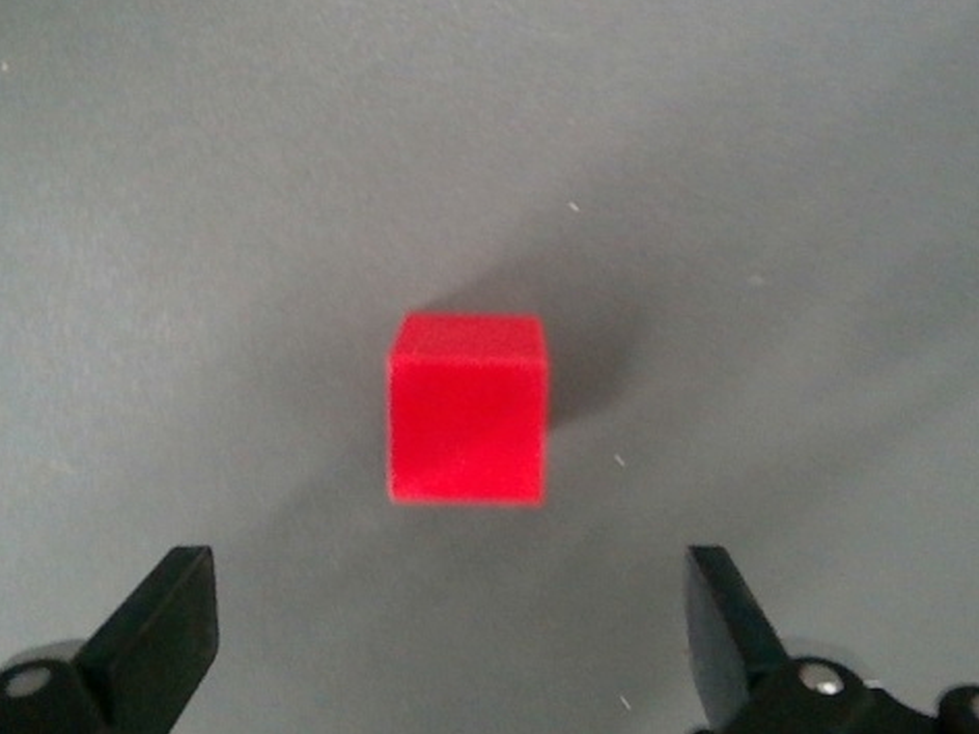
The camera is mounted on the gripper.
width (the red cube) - 31 millimetres
